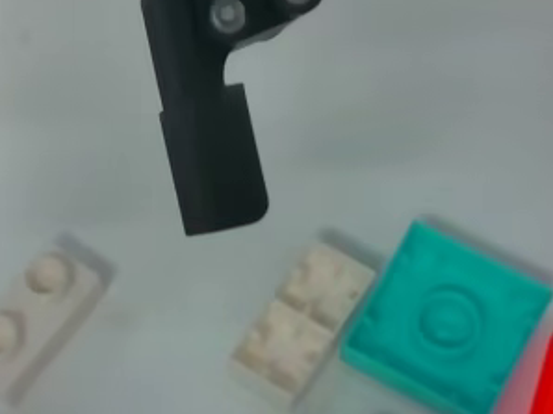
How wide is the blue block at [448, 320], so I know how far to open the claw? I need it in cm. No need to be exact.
3 cm

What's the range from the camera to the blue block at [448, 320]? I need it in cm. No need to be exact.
22 cm

